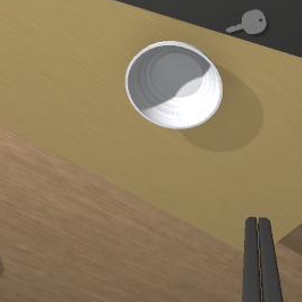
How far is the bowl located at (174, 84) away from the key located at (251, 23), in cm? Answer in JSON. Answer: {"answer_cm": 12.3}
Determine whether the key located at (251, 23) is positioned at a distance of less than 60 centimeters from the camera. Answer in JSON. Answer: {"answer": true}
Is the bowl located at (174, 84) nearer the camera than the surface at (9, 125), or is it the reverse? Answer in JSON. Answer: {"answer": "bowl located at (174, 84)"}
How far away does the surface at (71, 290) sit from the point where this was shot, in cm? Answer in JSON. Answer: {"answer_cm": 209.8}
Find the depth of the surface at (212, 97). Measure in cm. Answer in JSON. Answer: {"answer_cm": 41.8}
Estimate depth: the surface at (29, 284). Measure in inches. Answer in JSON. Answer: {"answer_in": 83.7}
